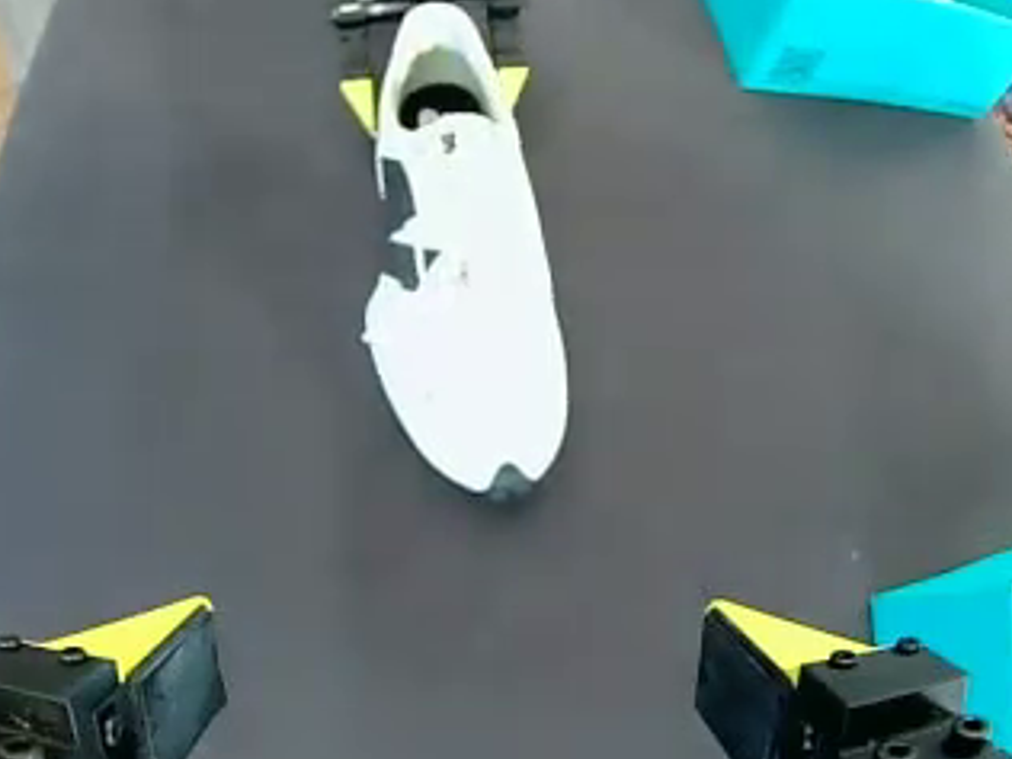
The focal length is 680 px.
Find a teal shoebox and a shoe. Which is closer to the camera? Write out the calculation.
Teal shoebox: at (818, 30), depth ≈ 42.2 cm
Shoe: at (462, 315), depth ≈ 35.2 cm
Depths: 35.2 < 42.2
Closer: shoe
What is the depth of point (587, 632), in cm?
36.7
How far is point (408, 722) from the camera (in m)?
0.35
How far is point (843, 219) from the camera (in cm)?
46.1
